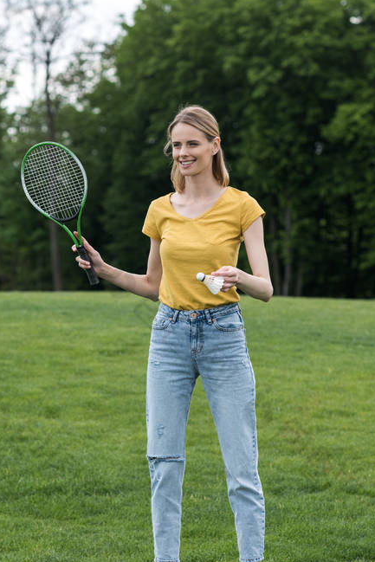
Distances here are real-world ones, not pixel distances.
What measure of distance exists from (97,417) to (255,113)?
30.4m

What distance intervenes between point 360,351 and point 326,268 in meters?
29.5

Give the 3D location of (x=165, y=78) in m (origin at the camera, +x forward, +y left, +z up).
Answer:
(41.86, 0.94, 8.79)

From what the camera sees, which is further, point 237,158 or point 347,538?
point 237,158

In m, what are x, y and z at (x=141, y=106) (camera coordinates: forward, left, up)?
(43.14, 2.06, 7.79)

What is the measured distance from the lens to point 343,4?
1511 inches

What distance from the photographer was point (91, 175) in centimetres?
4803

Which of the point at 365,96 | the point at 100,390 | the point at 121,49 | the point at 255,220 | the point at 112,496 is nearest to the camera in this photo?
the point at 255,220

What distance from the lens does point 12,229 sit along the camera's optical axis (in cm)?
4898

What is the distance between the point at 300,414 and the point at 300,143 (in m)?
29.9

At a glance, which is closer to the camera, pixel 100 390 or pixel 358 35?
pixel 100 390

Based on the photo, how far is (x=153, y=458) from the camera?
522 centimetres

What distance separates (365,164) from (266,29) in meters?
6.70

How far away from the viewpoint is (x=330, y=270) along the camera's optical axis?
142ft

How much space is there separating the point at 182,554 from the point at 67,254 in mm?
42028

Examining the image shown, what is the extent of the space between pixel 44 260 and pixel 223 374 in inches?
1938

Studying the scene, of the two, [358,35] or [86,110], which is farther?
[86,110]

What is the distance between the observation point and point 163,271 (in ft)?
17.1

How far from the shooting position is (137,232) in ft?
146

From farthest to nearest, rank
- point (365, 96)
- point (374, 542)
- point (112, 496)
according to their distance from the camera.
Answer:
1. point (365, 96)
2. point (112, 496)
3. point (374, 542)

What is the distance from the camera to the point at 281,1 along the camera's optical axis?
38787 mm

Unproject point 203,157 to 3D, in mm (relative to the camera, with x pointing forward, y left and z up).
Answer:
(5080, -82, 653)

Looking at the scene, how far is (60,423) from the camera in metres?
9.94
